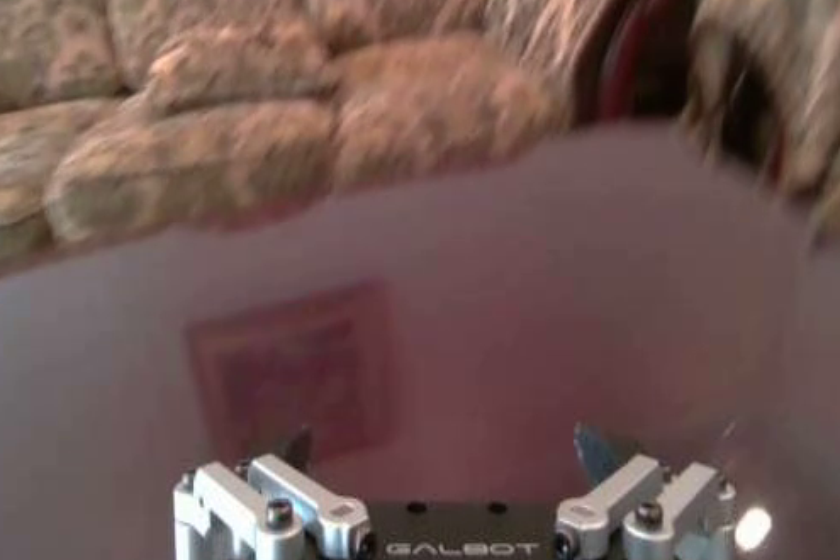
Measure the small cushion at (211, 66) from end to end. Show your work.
Actual size ~ 39.5 cm
Endpoints: (149, 74), (326, 53)
Size in the image = sqrt((326 - 149)**2 + (74 - 53)**2) = 178 px
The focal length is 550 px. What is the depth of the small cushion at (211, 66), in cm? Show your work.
Distance = focal length * actual size / size in the image = 550 * 39.5 / 178 = 122.1 cm
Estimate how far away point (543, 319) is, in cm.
55.0
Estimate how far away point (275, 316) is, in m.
0.601
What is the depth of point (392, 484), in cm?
41.7
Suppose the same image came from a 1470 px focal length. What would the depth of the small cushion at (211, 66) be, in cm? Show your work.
Distance = focal length * actual size / size in the image = 1470 * 39.5 / 178 = 326.2 cm
